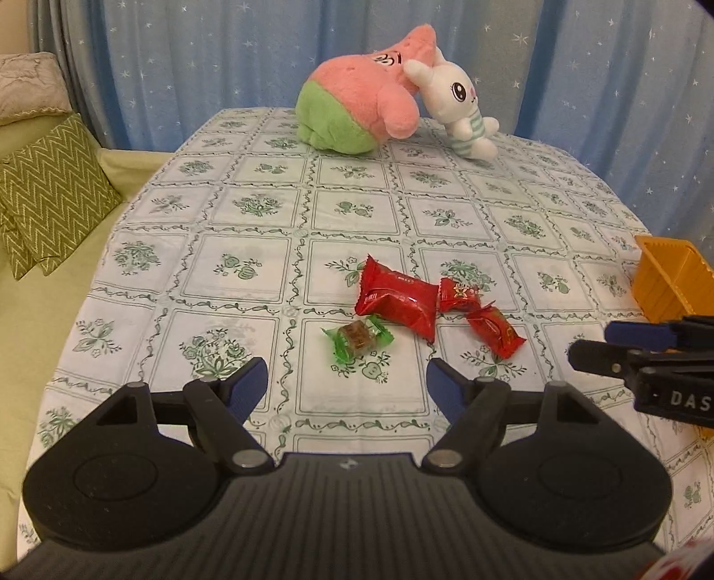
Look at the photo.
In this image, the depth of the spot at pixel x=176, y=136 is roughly 90.5 centimetres.
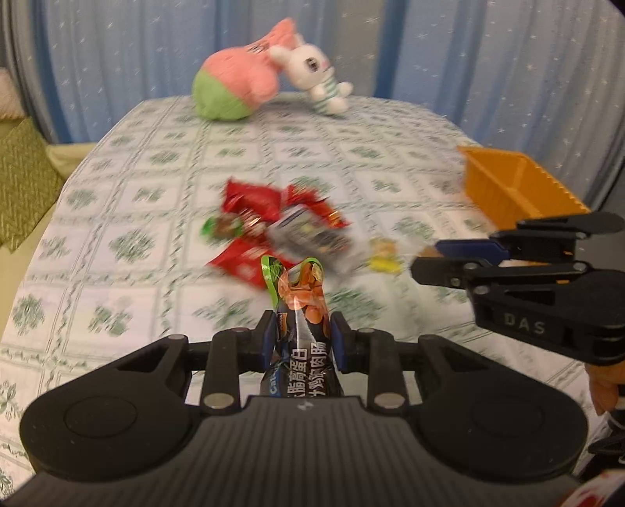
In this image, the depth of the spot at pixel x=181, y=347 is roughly 8.6 centimetres.
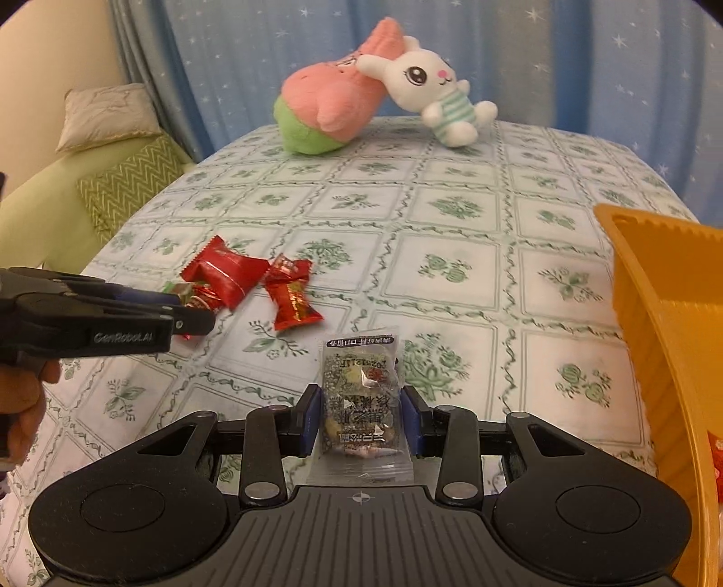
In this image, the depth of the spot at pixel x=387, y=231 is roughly 29.2 centimetres.
